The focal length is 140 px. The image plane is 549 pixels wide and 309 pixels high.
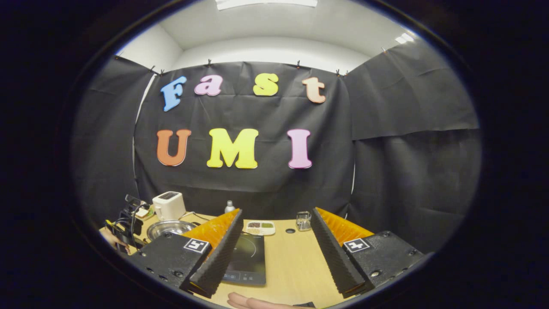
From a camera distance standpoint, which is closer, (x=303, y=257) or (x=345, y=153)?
(x=303, y=257)

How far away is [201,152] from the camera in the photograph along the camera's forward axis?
872 mm

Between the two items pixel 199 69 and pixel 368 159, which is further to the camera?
pixel 199 69

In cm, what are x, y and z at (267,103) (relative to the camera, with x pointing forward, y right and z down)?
(95.4, -5.6, -45.9)

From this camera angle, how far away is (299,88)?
97.6 cm

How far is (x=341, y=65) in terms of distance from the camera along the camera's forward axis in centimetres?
105.4

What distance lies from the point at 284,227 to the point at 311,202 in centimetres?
32.3

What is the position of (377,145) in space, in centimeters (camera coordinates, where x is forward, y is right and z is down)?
(68.7, 64.2, -8.9)

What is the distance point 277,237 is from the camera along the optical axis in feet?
1.888

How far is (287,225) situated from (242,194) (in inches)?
15.31

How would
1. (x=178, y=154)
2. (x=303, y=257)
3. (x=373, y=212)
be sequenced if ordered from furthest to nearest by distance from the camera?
(x=178, y=154), (x=373, y=212), (x=303, y=257)

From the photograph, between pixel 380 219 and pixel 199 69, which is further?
pixel 199 69

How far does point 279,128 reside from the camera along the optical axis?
37.12 inches

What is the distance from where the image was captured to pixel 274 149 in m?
0.934

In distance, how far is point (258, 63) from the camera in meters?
0.956

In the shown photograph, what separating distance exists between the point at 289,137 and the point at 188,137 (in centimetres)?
74.3

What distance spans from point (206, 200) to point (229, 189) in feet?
0.692

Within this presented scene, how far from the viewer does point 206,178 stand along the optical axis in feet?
2.881

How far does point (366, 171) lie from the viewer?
0.774 m

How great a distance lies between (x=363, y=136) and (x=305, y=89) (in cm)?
60.9

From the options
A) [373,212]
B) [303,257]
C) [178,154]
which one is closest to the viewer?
[303,257]

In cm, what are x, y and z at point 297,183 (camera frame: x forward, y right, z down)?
(92.4, 15.5, 20.5)

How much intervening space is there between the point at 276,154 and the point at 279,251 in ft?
2.212
